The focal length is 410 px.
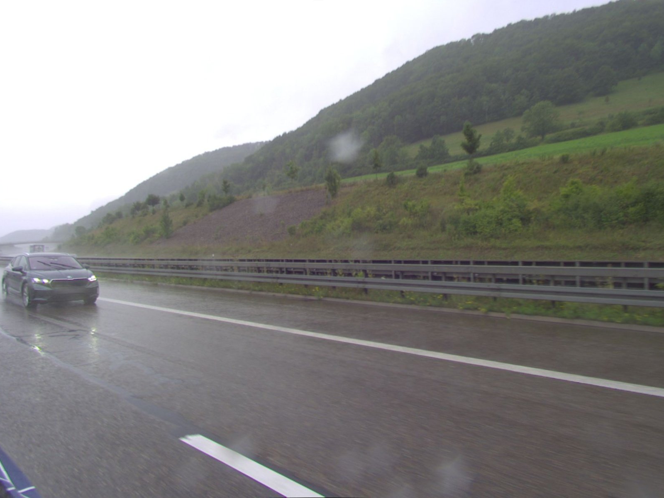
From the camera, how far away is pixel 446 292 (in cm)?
1080

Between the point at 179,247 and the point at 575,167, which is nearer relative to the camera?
the point at 575,167

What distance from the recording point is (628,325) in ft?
27.2

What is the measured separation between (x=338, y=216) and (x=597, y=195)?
27.5 metres

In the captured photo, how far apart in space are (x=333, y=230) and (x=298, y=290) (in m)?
33.2

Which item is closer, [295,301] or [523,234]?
[295,301]

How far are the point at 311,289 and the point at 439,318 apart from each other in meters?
4.90

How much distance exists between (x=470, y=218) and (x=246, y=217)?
1917 inches

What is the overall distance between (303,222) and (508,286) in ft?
165

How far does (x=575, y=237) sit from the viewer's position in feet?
98.8

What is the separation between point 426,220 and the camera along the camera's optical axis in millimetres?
40074

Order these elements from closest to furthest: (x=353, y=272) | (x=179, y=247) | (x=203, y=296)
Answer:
(x=353, y=272), (x=203, y=296), (x=179, y=247)

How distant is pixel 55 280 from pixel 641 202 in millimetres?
34706

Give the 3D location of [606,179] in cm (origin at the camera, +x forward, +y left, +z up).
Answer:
(3658, -2377, 584)

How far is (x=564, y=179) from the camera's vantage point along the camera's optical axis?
39579mm

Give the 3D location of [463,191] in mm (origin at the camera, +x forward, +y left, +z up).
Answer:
(40608, -12768, 5456)

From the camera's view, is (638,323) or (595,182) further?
(595,182)

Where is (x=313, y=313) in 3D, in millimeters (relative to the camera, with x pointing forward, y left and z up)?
(13915, 623, -2117)

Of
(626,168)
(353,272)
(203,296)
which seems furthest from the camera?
(626,168)

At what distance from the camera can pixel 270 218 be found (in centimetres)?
6839

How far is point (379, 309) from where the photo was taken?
39.8 feet

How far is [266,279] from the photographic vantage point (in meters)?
15.6

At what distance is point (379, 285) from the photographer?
12.2m
